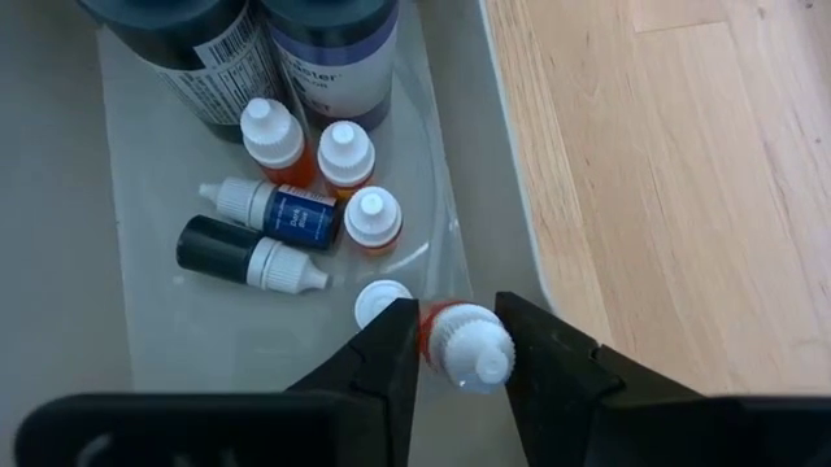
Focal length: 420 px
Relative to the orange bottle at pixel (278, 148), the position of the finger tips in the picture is lower.
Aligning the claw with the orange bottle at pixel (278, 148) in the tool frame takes 5.2 cm to the left and 3.6 cm up.
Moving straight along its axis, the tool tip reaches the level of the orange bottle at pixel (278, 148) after 3.0 cm.
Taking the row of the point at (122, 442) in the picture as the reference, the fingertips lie above it.
